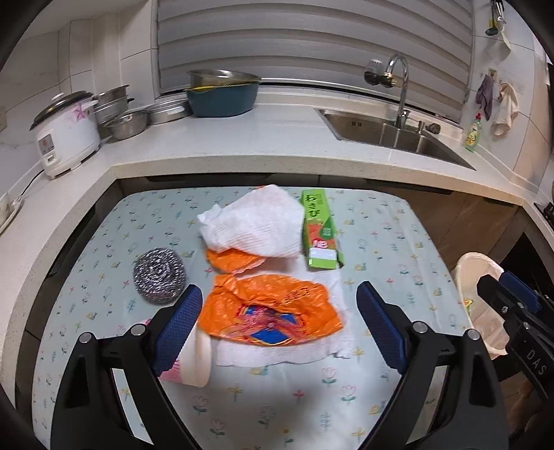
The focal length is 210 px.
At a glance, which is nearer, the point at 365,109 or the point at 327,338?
the point at 327,338

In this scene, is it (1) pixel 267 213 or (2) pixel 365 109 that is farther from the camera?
(2) pixel 365 109

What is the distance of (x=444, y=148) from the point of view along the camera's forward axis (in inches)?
25.69

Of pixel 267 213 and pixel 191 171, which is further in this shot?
pixel 191 171

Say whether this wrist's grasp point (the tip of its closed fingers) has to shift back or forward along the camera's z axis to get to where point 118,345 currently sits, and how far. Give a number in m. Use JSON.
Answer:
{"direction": "back", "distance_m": 0.076}

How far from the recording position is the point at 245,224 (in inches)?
10.33

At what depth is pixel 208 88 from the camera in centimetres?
54.3

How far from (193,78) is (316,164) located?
0.543m

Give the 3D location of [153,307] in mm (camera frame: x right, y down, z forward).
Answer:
(-161, 108, 229)

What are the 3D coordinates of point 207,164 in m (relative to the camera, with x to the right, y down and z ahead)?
(-0.145, -0.124, 0.410)

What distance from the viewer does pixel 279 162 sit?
0.412 metres

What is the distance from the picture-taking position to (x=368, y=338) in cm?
20.7

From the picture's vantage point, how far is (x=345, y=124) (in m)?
0.806

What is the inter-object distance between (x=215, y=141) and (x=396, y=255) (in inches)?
17.42

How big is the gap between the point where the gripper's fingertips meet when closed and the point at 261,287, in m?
0.123

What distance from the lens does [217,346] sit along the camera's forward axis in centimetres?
19.9

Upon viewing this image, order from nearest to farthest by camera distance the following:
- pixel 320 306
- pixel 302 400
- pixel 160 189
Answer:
1. pixel 302 400
2. pixel 320 306
3. pixel 160 189

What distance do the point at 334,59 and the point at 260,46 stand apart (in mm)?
328

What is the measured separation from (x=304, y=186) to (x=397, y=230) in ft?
0.718

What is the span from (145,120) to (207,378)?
2.514ft

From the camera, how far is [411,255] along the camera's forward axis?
0.987 feet

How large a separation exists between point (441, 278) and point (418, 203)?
299 millimetres

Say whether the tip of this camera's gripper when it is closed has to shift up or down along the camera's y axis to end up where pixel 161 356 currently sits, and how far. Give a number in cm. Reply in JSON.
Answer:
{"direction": "down", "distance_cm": 1.7}

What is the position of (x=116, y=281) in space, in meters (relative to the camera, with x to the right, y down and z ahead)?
(-0.248, 0.087, 0.251)

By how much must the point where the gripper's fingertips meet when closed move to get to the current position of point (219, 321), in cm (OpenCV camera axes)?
(-6.1, 6.7, 7.2)

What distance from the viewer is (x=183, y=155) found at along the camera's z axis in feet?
1.317

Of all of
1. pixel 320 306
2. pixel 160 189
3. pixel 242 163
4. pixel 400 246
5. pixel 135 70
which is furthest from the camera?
pixel 135 70
